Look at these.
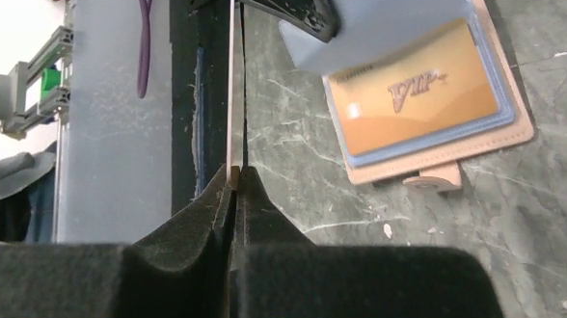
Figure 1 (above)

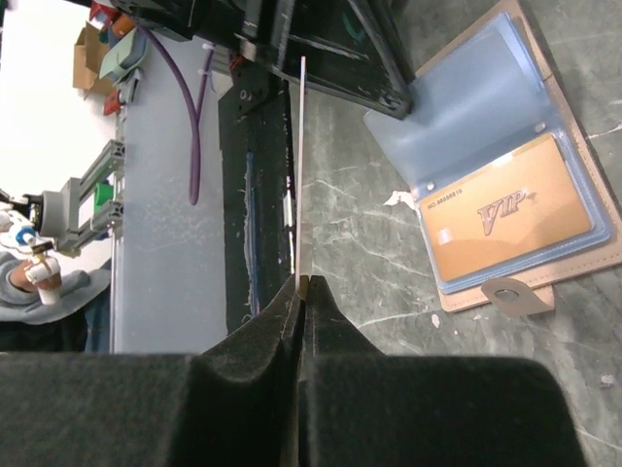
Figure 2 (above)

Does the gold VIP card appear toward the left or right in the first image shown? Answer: right
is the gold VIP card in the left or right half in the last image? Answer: right
